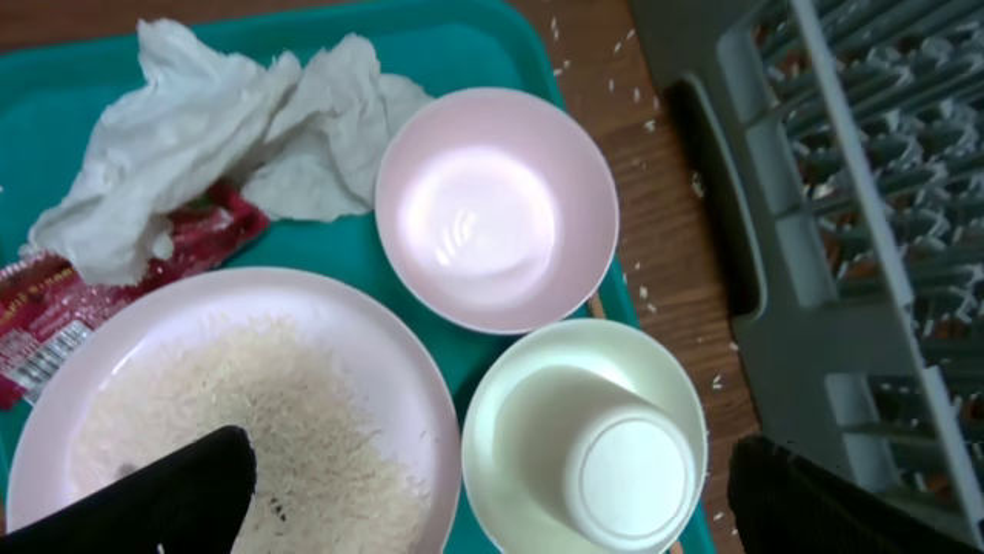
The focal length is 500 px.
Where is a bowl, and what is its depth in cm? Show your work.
Position in the image: (529, 391)
Edge pixels: (463, 436), (706, 436)
Size in pixels = 706 - 463 = 243 px
Real size ≈ 11.5 cm
Distance from the camera = focal length · real size / size in pixels = 500 · 11.5 / 243 = 23.7 cm
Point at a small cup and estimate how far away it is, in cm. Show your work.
Position in the image: (631, 477)
Edge pixels: (505, 401), (686, 512)
Size in pixels = √((686 - 505)² + (512 - 401)²) = 212 px
Real size ≈ 8.5 cm
Distance from the camera = focal length · real size / size in pixels = 500 · 8.5 / 212 = 20.0 cm
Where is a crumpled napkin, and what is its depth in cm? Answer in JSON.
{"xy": [231, 125], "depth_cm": 21.0}
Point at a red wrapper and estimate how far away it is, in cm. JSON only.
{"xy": [93, 285], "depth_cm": 19.8}
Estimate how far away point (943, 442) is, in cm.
21.4
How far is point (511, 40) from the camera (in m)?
0.29
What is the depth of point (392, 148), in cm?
22.5
